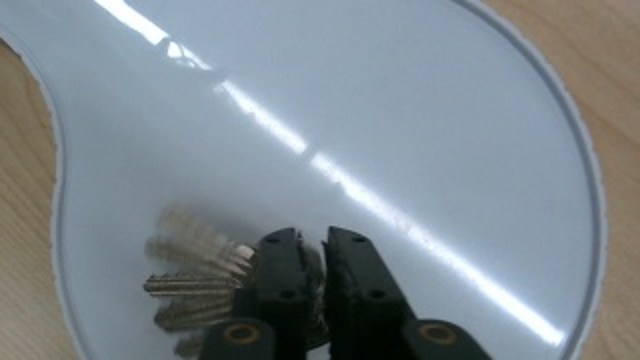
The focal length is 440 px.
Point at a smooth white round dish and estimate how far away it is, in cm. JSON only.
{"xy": [371, 117], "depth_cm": 13.6}
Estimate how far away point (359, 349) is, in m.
0.08
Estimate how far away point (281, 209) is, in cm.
13.8
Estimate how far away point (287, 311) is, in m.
0.08
